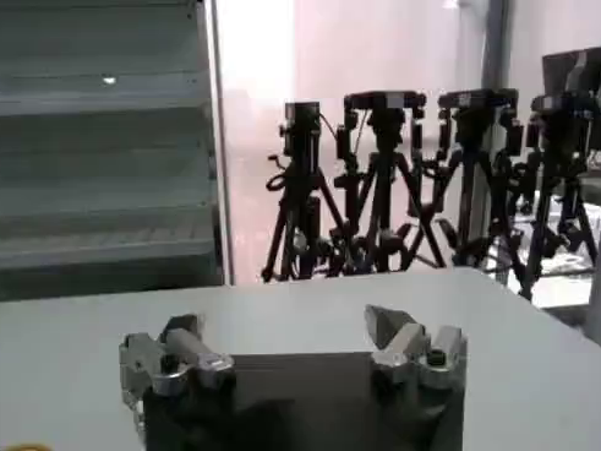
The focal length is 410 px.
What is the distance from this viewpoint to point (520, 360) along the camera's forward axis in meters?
0.41

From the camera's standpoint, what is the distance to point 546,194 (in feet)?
4.27

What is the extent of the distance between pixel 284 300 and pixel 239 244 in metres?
0.97

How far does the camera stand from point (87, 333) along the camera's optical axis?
0.47m

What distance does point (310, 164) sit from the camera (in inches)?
41.08

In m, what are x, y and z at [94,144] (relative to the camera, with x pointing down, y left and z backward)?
(-0.259, 0.657, -1.260)

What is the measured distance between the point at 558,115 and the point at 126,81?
1.31 m

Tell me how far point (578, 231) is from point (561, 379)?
0.97 metres

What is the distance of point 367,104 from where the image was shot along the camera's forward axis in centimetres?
115.9

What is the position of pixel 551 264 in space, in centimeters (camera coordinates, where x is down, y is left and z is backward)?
(12.6, -81.5, -135.1)

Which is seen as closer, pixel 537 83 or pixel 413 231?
pixel 413 231

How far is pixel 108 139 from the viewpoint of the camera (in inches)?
49.68

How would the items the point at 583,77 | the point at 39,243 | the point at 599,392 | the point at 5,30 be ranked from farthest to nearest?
1. the point at 583,77
2. the point at 5,30
3. the point at 39,243
4. the point at 599,392

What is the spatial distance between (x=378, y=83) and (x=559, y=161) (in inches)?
27.27

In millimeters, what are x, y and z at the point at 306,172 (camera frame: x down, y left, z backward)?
(-150, -15, -1154)

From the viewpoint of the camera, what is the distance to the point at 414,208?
132.4cm

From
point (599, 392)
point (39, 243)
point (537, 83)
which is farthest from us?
point (537, 83)

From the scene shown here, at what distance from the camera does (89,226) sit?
117.6 cm

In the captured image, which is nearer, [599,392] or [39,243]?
[599,392]

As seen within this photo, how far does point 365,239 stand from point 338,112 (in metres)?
0.60

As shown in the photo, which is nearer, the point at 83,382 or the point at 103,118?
the point at 83,382

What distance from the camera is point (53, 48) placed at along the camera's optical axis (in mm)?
1210

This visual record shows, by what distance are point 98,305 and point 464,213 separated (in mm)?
1076
